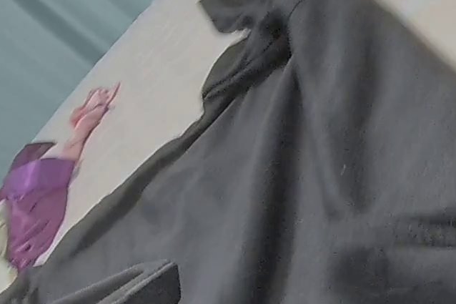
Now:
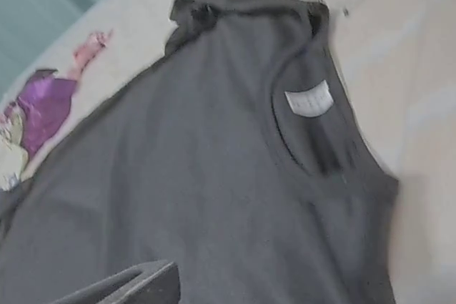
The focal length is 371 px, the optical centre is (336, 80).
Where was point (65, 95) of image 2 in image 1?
[60, 182]
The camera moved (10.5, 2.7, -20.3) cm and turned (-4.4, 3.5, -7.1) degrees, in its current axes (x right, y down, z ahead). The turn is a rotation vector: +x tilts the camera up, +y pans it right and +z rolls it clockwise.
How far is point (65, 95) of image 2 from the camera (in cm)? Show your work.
Match in image 1: (60, 182)
Lens distortion: too large to triangulate
Depth by eye ~ 59.3 cm
